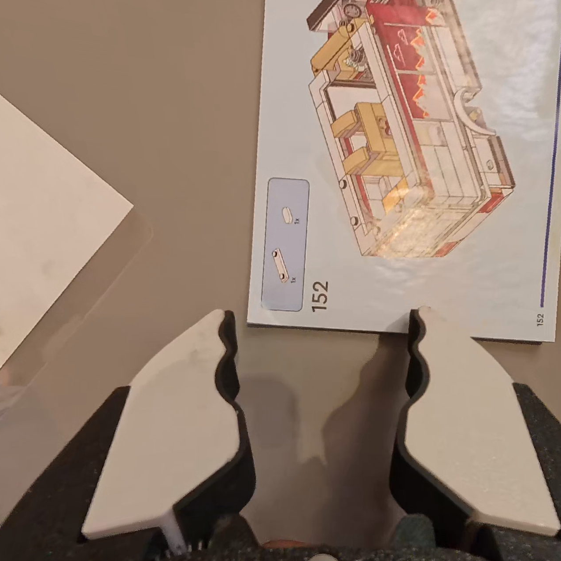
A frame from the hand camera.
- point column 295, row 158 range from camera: 0.158 m
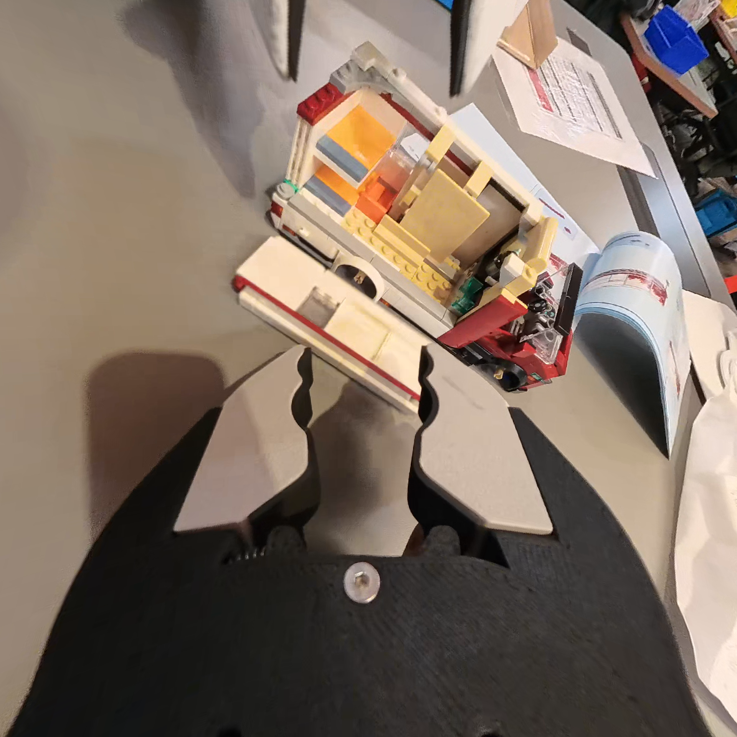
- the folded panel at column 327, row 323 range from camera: 0.161 m
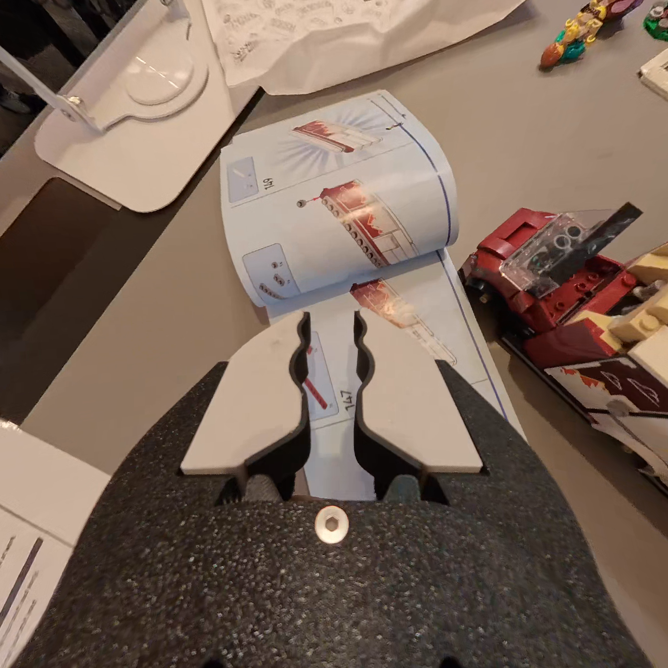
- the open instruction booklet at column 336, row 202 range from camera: 0.156 m
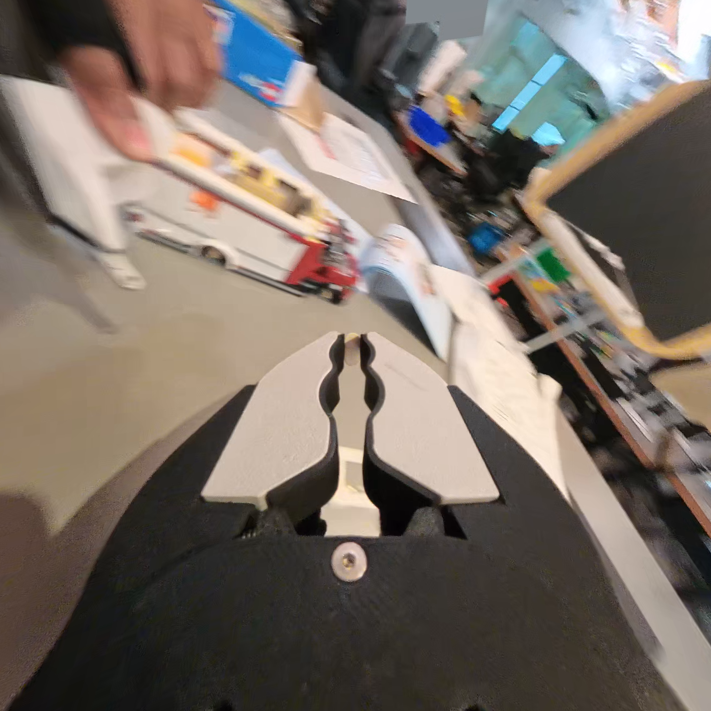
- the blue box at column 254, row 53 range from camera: 0.406 m
